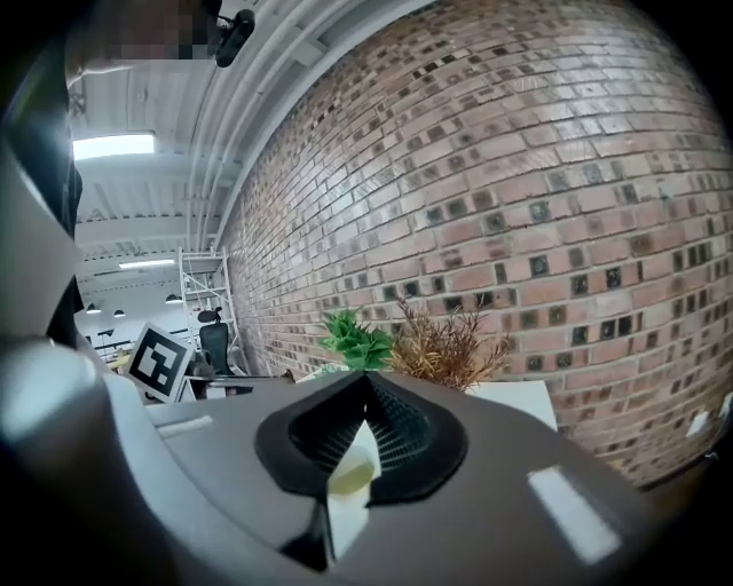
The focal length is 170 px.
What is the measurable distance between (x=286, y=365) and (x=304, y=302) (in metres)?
0.60

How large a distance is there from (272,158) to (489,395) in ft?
5.37

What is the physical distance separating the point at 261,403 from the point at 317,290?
0.73 meters

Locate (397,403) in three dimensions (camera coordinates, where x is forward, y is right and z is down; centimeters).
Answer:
(7.4, 1.5, 5.5)

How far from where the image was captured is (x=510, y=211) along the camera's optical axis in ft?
1.04

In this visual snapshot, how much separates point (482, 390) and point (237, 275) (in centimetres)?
218.5

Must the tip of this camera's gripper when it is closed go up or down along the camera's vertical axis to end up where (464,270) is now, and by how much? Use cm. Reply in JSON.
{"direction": "up", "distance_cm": 9.9}

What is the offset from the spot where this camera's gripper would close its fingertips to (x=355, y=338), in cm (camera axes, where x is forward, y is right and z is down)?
(28.4, -1.9, 6.1)

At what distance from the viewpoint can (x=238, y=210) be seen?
1.48 meters

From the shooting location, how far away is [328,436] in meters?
0.07

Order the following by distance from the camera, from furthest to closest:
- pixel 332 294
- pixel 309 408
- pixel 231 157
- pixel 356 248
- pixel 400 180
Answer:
pixel 231 157 > pixel 332 294 > pixel 356 248 > pixel 400 180 > pixel 309 408

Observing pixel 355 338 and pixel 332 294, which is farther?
pixel 332 294

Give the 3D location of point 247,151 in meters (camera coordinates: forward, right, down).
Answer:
(1.288, -1.210, -1.398)

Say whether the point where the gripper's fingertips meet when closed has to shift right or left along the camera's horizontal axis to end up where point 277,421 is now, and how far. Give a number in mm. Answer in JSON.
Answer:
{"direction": "left", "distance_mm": 26}

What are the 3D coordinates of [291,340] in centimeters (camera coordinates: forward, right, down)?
(100.6, -46.7, 32.0)

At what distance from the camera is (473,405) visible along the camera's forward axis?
0.06m

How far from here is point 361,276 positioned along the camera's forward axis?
60.6 centimetres

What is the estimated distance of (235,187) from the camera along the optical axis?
5.140ft

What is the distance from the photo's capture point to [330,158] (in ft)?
2.06

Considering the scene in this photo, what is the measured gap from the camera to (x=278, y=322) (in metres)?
1.08

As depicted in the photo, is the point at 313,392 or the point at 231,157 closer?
the point at 313,392

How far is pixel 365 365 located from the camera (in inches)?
15.69

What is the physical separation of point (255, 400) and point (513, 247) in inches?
19.27

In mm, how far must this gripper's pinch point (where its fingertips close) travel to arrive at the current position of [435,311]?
407

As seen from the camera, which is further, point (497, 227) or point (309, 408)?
point (497, 227)

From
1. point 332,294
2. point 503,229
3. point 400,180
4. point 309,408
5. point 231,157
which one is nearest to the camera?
point 309,408

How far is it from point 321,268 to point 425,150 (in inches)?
22.78
